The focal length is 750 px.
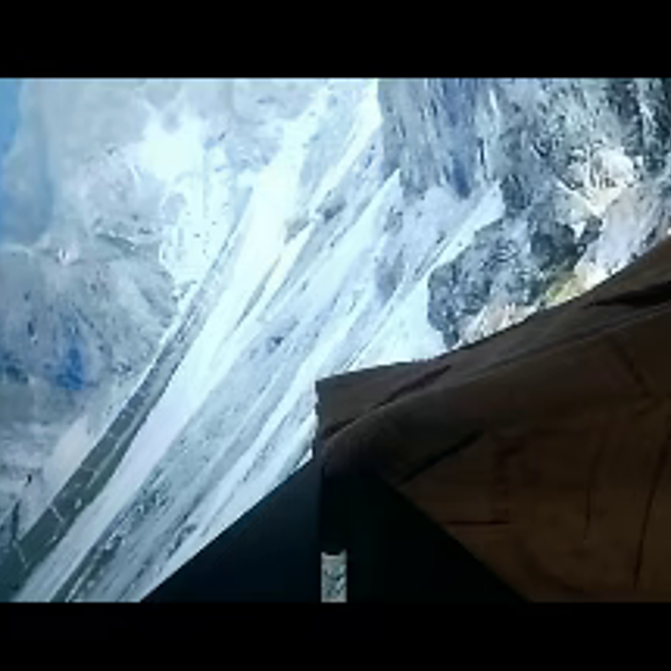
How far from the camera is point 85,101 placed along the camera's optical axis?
0.393 meters

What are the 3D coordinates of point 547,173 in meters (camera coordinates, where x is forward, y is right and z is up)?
(0.359, 0.100, 0.077)

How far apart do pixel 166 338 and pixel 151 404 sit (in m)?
0.037

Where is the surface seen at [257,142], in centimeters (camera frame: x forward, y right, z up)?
(38.2, -4.0, 9.8)

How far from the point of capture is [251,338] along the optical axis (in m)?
0.387

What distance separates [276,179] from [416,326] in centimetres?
10.3

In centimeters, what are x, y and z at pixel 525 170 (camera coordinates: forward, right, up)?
(36.1, 9.0, 7.9)

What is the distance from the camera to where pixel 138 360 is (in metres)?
0.398

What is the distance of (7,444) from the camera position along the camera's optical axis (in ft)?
1.355

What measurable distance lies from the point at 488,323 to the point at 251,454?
13.9 cm

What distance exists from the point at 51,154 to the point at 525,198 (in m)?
0.247

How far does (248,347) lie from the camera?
38.8 centimetres

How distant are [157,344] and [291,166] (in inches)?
4.60

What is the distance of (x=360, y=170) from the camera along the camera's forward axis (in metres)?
0.374

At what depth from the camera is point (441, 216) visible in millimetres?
368

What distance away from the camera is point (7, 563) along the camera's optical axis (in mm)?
421

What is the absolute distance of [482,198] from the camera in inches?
14.35

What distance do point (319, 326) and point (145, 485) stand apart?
0.131m
